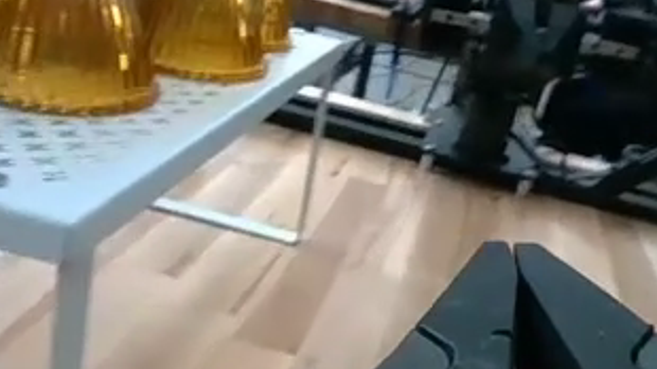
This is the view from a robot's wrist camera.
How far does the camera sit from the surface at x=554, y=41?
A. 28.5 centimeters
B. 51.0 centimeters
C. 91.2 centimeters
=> B. 51.0 centimeters
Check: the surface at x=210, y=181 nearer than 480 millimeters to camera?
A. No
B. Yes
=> A. No
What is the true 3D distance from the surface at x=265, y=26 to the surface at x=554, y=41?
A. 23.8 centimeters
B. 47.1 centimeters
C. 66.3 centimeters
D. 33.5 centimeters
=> A. 23.8 centimeters
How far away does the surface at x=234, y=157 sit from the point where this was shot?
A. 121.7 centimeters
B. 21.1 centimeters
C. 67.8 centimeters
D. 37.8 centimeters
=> C. 67.8 centimeters
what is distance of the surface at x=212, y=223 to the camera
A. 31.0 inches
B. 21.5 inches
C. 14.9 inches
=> B. 21.5 inches
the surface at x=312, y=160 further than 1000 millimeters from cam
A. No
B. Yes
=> A. No
